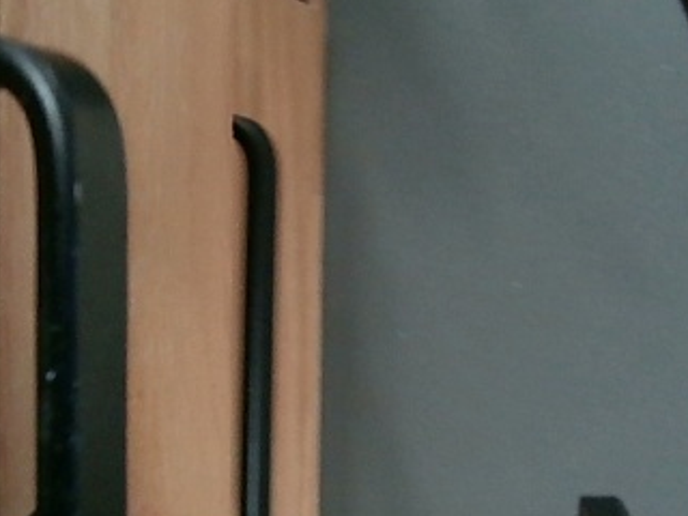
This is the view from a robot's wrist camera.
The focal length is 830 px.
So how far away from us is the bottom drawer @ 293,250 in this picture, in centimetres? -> Roughly 36.1 cm
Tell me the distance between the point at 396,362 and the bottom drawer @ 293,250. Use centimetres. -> Roughly 7.7 cm
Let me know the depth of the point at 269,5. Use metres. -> Roughly 0.330 m
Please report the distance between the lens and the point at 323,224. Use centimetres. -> Roughly 40.0 cm
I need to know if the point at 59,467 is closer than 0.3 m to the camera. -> Yes
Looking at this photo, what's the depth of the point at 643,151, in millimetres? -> Roughly 343 mm
